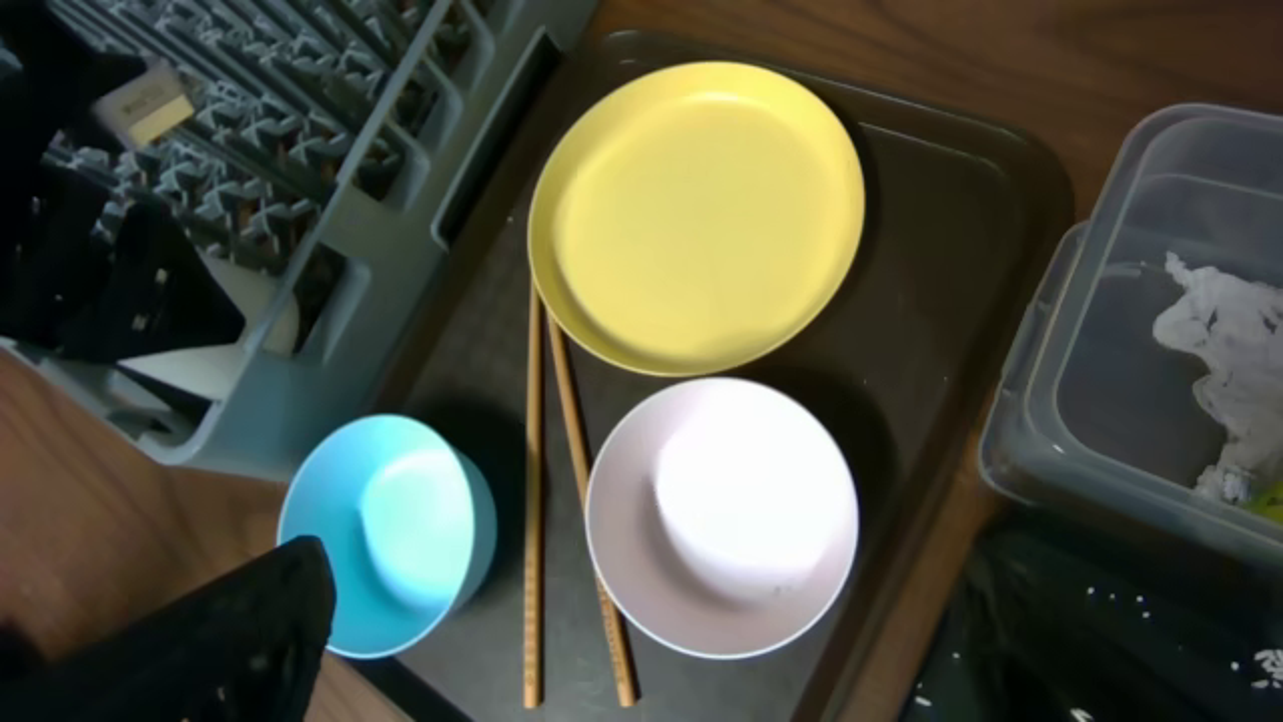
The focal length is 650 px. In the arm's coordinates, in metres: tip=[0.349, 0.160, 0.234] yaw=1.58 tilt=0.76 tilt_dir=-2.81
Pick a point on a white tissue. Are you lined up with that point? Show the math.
White tissue: at (1223, 321)
Spot straight below the gripper: (778, 564)
Error right in the picture ~ 0.190 m
Error up in the picture ~ 0.099 m
Picture right, in the arm's axes = (cos(yaw), sin(yaw)) = (cos(1.58), sin(1.58)) = (-0.009, 1.000)
Picture up, in the arm's axes = (-sin(yaw), cos(yaw)) = (-1.000, -0.009)
Move = error right * picture right + error up * picture up = 0.190 * (-0.009, 1.000) + 0.099 * (-1.000, -0.009) = (-0.101, 0.189) m
Target = tip + move = (0.349, 0.160) + (-0.101, 0.189) = (0.248, 0.349) m
Length of the move = sqrt((-0.101)**2 + 0.189**2) = 0.214 m
Lined up (within 0.02 m)? 0.214 >= 0.02, so no
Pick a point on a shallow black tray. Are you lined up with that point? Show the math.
Shallow black tray: at (889, 368)
Spot straight below the gripper: (778, 564)
Error right in the picture ~ 0.058 m
Error up in the picture ~ 0.093 m
Picture right, in the arm's axes = (cos(yaw), sin(yaw)) = (cos(1.58), sin(1.58)) = (-0.009, 1.000)
Picture up, in the arm's axes = (-sin(yaw), cos(yaw)) = (-1.000, -0.009)
Move = error right * picture right + error up * picture up = 0.058 * (-0.009, 1.000) + 0.093 * (-1.000, -0.009) = (-0.094, 0.057) m
Target = tip + move = (0.349, 0.160) + (-0.094, 0.057) = (0.255, 0.217) m
Length of the move = sqrt((-0.094)**2 + 0.057**2) = 0.110 m
Lined up (within 0.02 m)? 0.110 >= 0.02, so no
